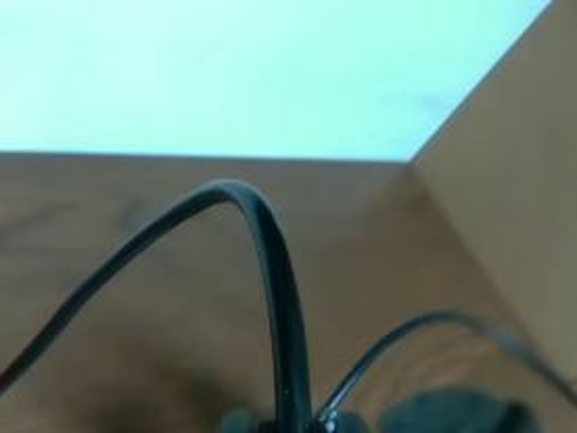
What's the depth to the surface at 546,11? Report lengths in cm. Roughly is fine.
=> Approximately 92cm
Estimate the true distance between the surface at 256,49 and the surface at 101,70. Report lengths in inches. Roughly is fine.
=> Approximately 7in
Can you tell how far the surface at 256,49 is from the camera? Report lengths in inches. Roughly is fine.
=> Approximately 28in
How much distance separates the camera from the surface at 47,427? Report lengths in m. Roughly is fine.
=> Approximately 0.51m
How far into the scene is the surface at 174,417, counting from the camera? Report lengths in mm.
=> Approximately 570mm
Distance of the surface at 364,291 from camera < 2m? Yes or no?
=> Yes
